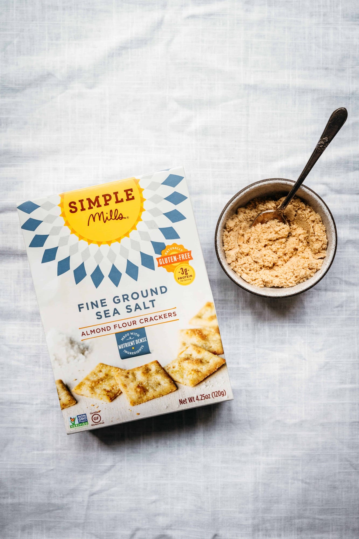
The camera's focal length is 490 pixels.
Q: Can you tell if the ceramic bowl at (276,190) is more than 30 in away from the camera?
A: No
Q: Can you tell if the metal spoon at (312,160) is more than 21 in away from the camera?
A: No
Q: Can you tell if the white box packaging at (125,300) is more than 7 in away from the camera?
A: Yes
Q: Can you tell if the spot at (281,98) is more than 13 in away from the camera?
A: Yes
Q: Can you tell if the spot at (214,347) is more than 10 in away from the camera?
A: Yes
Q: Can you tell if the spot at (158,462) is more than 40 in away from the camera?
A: No
